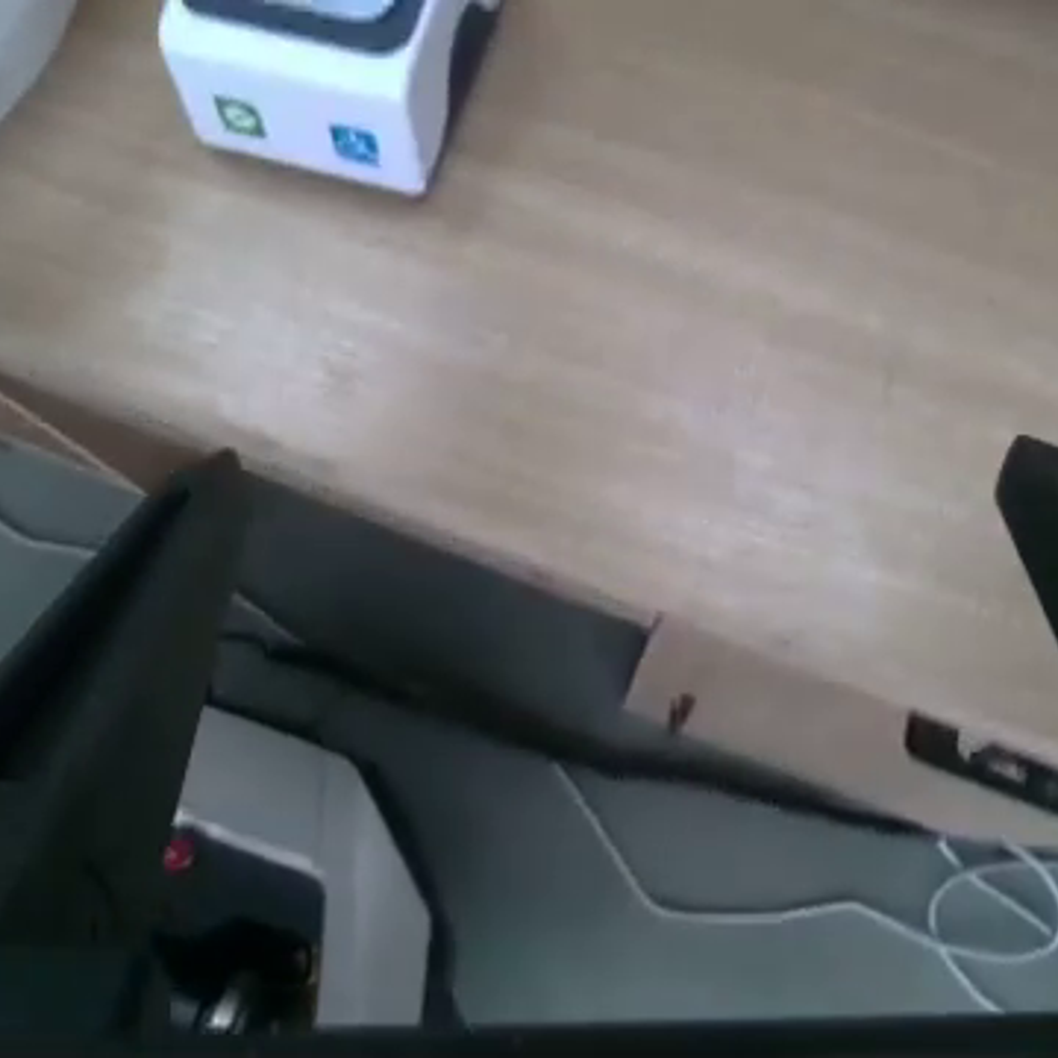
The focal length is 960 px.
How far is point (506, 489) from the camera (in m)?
0.333
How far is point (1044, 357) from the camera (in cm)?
34.2
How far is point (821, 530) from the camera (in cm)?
32.7
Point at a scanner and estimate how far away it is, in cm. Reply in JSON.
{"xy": [321, 72], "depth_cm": 31.5}
